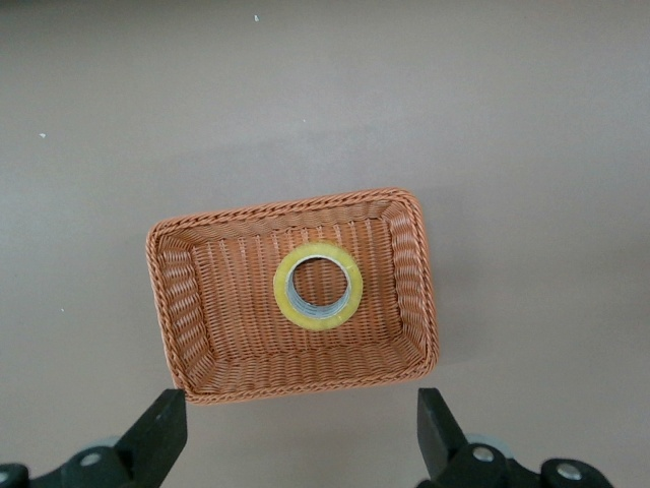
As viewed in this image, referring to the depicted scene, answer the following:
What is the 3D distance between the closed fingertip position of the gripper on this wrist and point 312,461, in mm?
485

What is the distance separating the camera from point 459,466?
100mm

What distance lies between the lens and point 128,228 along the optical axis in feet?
1.79

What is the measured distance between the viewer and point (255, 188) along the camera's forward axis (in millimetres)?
537

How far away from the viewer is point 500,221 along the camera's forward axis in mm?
535

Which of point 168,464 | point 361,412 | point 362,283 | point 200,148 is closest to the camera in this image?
point 168,464

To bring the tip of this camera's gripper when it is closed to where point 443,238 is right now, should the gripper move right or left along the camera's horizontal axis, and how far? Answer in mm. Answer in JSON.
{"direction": "right", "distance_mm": 168}

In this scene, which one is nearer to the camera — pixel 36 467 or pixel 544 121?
pixel 544 121

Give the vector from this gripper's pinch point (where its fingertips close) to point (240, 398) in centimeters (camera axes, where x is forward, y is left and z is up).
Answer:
(34.4, 10.4, -13.1)

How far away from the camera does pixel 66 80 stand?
52.5 cm

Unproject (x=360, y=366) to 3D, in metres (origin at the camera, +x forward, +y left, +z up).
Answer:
(0.518, -0.042, -0.155)

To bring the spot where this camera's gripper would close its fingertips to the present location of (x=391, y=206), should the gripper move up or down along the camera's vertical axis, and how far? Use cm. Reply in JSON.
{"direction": "up", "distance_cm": 11.5}

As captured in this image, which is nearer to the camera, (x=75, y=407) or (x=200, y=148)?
(x=200, y=148)

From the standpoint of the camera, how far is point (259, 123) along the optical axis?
527mm

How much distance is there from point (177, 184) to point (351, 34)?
0.31 metres

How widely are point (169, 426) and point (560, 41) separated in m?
0.61

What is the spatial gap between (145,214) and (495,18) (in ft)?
1.75

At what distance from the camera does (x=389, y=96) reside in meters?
0.52

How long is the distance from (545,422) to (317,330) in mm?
358

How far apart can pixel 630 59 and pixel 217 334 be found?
0.66 m

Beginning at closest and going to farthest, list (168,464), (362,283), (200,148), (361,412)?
(168,464) < (362,283) < (200,148) < (361,412)

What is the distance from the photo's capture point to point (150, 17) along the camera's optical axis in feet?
1.69

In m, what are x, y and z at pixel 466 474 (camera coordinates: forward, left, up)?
(0.096, -0.034, -0.056)

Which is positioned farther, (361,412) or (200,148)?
(361,412)

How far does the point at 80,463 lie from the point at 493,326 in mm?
542

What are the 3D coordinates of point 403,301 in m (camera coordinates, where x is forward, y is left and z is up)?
(0.532, -0.102, -0.071)

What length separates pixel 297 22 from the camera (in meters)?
0.51
